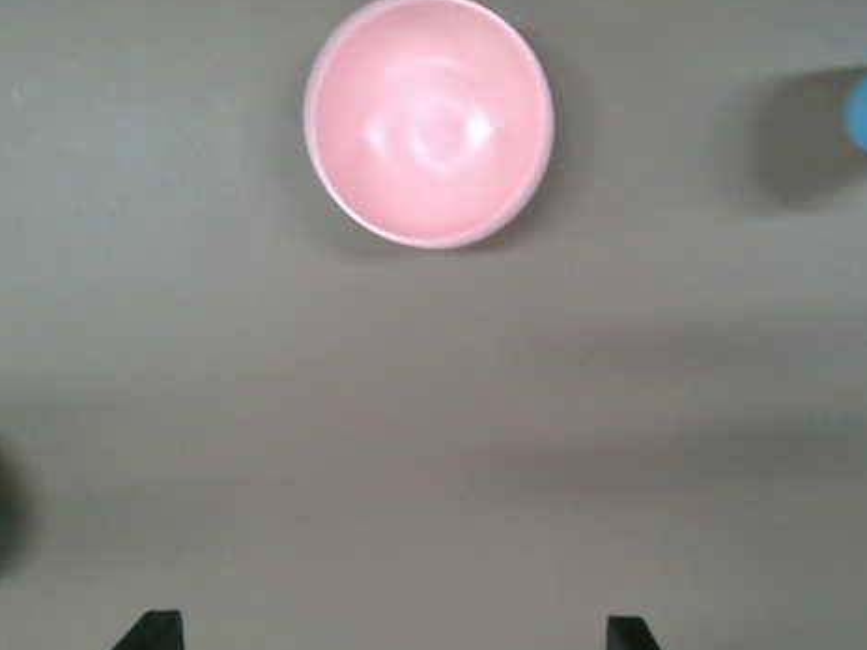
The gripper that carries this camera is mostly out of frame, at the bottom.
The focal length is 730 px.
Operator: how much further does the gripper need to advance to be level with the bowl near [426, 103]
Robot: Roughly 0.300 metres.
